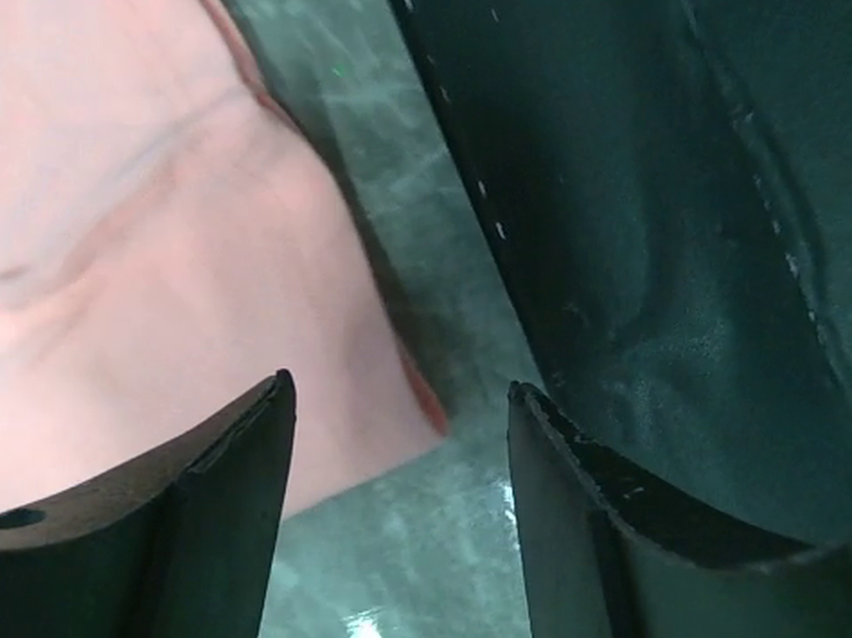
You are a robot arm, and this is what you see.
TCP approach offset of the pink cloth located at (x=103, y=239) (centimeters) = 6.9
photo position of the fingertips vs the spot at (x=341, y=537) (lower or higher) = higher
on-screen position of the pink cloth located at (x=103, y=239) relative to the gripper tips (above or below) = above
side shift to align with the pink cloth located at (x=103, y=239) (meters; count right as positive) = -0.093
